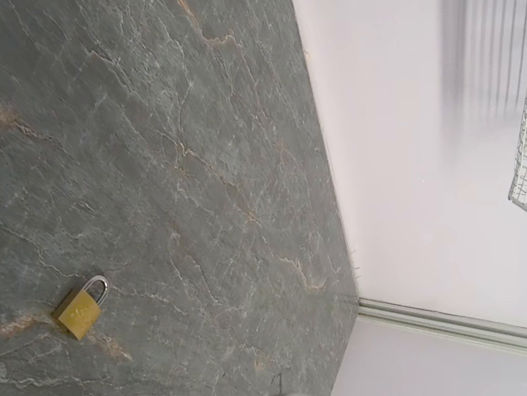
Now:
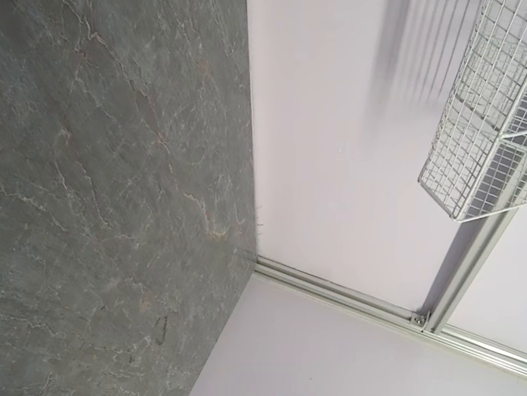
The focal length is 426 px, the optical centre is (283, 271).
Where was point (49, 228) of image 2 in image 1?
[172, 315]
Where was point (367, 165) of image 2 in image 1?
[454, 190]
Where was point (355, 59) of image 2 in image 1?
[420, 96]
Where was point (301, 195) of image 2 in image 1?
[392, 233]
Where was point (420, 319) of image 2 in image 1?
out of view
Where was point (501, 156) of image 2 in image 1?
out of view
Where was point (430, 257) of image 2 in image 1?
out of view
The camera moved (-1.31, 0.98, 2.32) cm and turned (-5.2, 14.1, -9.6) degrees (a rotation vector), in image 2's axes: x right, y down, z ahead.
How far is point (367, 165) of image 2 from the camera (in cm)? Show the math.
Match in image 1: (454, 190)
Lens distortion: small, but non-square pixels can throw off triangulation
Depth ≈ 67.1 cm
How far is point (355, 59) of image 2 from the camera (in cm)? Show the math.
Match in image 1: (420, 96)
Lens distortion: small, but non-square pixels can throw off triangulation
Depth ≈ 55.3 cm
